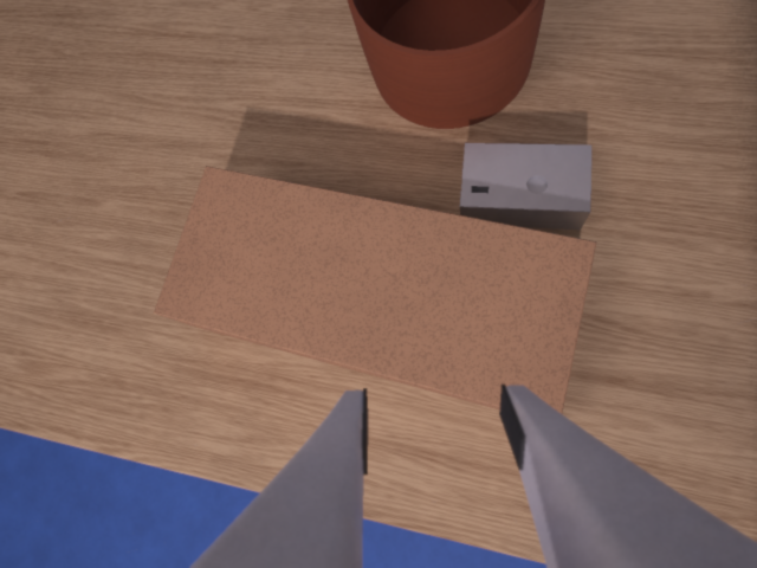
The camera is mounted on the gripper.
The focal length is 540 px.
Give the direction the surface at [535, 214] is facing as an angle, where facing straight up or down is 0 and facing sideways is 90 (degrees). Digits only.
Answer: 88
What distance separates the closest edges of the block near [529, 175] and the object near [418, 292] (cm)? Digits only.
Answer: 1.6
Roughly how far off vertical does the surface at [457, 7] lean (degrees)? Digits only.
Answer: 90
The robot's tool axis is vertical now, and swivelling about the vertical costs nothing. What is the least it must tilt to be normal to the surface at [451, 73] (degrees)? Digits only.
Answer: 90
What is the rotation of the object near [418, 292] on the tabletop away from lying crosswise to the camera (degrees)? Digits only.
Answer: 16
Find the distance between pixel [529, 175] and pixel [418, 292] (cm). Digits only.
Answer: 11.4
